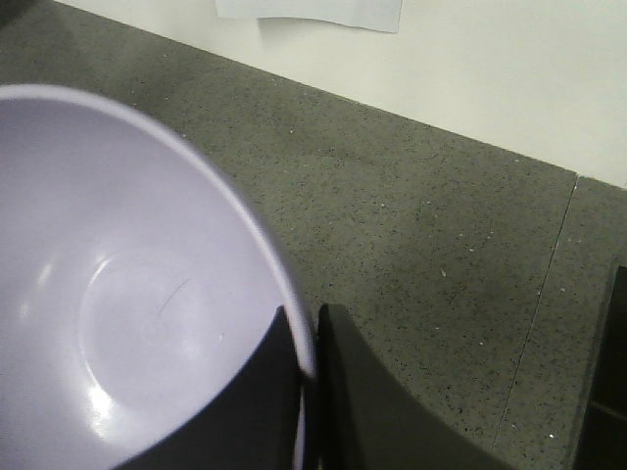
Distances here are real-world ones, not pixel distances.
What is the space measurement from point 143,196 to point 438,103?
489 millimetres

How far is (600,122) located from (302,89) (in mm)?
355

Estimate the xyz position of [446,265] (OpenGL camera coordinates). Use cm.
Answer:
(13.8, -4.8, -49.5)

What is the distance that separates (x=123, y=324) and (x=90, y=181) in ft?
0.160

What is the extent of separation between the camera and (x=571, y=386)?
0.423 metres

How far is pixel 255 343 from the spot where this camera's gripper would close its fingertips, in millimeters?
29

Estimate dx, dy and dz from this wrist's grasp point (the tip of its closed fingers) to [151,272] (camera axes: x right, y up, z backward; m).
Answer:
(-0.054, 0.012, -0.041)

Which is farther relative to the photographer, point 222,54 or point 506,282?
point 222,54

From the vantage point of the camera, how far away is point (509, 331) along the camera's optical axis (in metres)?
0.453

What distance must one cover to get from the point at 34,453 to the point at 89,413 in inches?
0.72

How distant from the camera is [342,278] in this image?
493 mm

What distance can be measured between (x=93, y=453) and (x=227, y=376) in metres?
0.049

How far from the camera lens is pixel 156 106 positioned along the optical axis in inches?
25.68

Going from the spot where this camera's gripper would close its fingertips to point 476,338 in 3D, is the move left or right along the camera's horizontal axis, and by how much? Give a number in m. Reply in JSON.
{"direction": "right", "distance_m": 0.154}

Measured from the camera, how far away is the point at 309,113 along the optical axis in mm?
630

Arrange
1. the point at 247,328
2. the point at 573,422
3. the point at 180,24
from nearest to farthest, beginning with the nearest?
1. the point at 247,328
2. the point at 573,422
3. the point at 180,24

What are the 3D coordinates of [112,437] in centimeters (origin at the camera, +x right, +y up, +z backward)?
(-6.4, -7.0, -15.5)

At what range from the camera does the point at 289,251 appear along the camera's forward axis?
0.515 meters

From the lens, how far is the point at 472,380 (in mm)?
430

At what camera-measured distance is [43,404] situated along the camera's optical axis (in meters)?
0.156

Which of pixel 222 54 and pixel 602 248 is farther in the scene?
pixel 222 54

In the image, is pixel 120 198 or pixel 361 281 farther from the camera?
pixel 361 281

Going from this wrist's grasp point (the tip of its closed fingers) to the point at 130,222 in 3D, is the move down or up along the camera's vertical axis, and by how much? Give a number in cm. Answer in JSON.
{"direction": "up", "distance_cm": 2.9}

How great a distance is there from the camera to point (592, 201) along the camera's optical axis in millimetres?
528

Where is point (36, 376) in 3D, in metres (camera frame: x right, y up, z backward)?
(-0.089, -0.051, -0.158)

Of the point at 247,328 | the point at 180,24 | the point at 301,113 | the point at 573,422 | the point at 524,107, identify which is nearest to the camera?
the point at 247,328

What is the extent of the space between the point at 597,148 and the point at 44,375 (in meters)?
0.545
